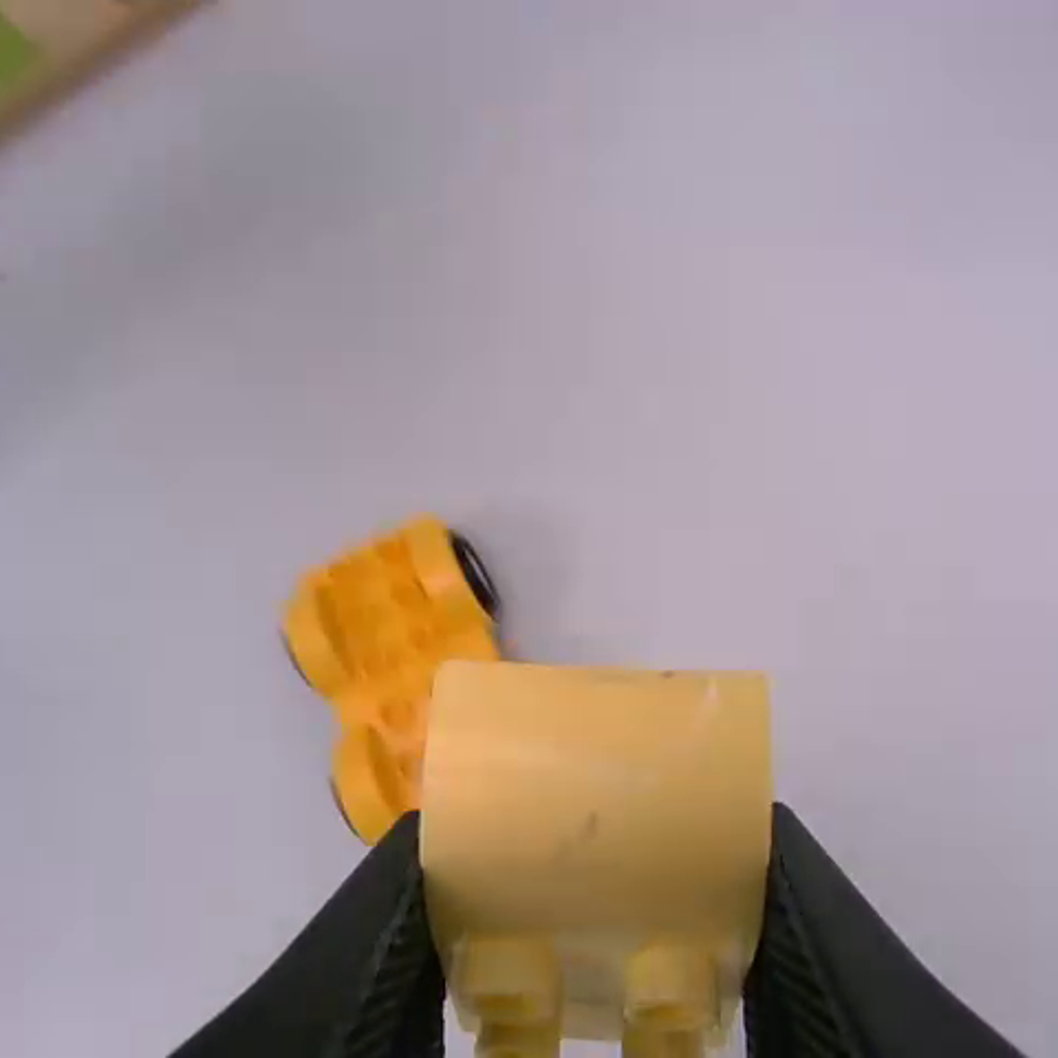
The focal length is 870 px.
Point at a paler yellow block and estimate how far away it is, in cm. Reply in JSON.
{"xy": [596, 799], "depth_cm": 7.8}
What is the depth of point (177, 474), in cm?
31.8
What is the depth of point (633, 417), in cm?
29.3
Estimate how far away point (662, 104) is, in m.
0.34
